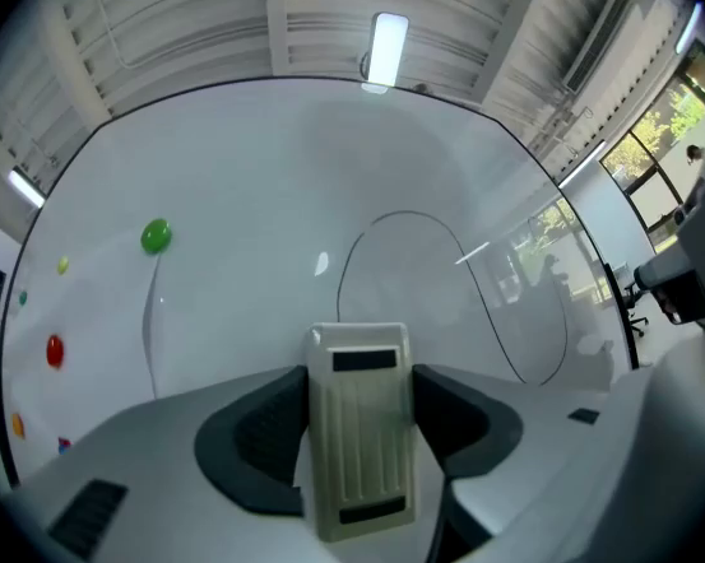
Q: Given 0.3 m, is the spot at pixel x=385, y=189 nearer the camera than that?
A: yep
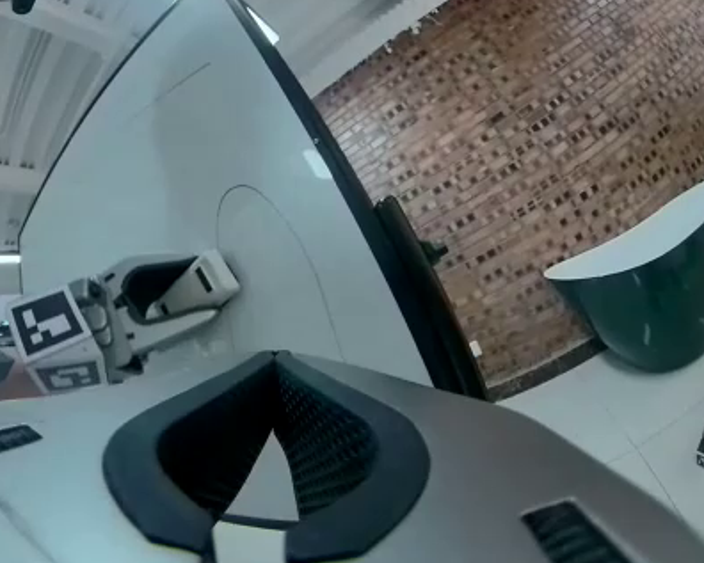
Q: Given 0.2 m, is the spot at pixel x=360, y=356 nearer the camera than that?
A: nope
